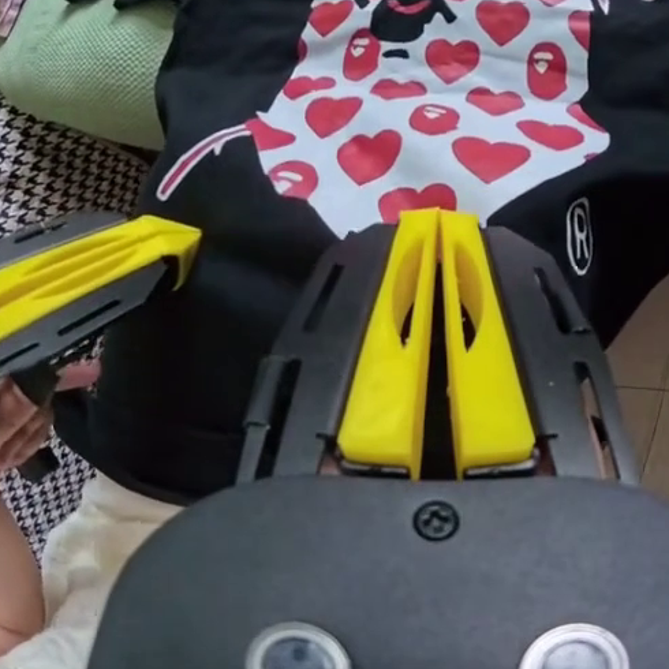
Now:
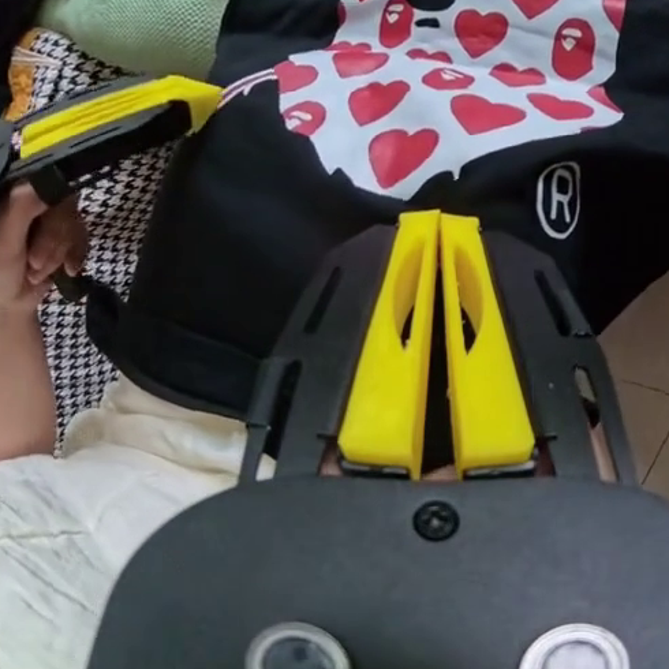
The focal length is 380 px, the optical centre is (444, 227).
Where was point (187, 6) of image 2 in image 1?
[126, 49]
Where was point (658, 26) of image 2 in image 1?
[622, 43]
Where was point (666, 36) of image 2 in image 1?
[630, 51]
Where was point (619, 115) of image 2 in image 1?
[605, 137]
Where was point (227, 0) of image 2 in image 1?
[169, 41]
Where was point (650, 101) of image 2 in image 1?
[625, 114]
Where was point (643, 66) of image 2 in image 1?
[614, 82]
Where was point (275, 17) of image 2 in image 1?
[222, 54]
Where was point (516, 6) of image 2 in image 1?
[486, 33]
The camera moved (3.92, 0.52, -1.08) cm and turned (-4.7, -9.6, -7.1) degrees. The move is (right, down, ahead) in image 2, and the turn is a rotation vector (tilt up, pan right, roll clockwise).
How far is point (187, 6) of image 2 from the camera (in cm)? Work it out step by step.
In image 1: (126, 49)
Lens distortion: too large to triangulate
Estimated depth ≈ 34.8 cm
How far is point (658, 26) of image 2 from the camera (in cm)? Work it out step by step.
In image 1: (622, 43)
Lens distortion: too large to triangulate
Estimated depth ≈ 22.3 cm
